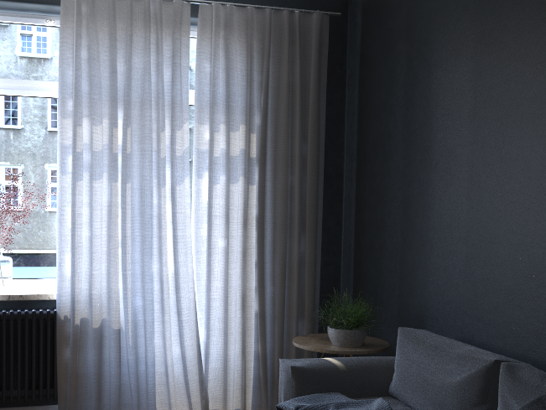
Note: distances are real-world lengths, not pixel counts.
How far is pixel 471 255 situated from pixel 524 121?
30.2 inches

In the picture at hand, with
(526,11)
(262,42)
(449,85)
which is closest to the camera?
(526,11)

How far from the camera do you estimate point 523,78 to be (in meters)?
3.66

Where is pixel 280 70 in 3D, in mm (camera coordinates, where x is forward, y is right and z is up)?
(5164, 48, 921)

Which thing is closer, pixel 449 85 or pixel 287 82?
pixel 449 85

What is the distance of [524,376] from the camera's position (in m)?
3.15

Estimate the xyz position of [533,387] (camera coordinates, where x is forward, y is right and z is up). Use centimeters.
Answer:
(304, 104, -74)

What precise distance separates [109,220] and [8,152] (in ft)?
2.88

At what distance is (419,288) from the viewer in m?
4.49

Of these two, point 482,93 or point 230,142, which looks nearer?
point 482,93

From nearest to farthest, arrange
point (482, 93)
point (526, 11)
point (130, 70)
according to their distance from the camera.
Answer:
1. point (526, 11)
2. point (482, 93)
3. point (130, 70)

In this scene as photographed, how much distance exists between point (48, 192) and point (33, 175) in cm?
15

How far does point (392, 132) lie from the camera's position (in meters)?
4.86

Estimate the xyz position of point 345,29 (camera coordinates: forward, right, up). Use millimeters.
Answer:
(5517, 517, 1266)

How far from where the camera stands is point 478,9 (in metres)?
4.02

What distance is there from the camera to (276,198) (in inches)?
203

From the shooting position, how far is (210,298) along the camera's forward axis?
4.97 metres

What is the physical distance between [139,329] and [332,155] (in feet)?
6.18

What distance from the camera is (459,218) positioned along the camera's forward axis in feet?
13.5

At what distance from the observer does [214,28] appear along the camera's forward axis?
4.97 m

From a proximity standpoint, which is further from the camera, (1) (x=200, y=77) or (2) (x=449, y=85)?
(1) (x=200, y=77)

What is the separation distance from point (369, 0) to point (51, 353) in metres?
3.22

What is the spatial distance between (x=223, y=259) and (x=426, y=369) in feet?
5.94
